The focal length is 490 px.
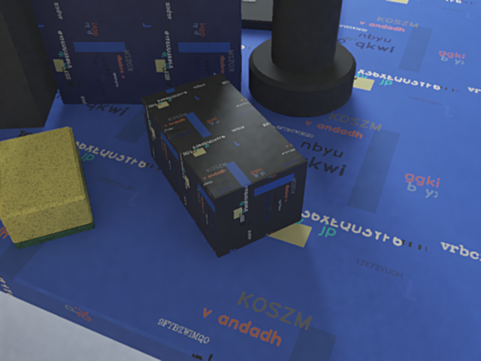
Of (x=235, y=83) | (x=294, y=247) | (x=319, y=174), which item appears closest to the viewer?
(x=294, y=247)

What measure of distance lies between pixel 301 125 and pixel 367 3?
27.3cm

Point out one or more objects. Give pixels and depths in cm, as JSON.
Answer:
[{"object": "box", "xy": [225, 162], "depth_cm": 31.9}]

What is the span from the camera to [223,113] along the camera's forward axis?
1.172 ft

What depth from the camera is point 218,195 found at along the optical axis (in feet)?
0.975

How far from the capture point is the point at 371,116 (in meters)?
0.452

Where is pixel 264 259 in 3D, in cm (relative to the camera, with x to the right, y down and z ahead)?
(1.6, 5.4, 33.8)

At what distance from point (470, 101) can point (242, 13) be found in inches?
10.82

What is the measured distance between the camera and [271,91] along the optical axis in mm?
440

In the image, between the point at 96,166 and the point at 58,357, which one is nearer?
the point at 96,166

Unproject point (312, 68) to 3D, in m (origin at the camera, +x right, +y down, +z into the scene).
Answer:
(0.064, -0.100, 0.437)

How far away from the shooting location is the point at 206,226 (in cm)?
33.6

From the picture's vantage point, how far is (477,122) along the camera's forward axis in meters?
0.445

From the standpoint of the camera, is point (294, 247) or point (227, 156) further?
point (294, 247)

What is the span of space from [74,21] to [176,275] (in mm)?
235

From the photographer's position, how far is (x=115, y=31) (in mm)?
416

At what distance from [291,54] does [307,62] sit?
0.015 m

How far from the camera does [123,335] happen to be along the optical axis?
313 mm
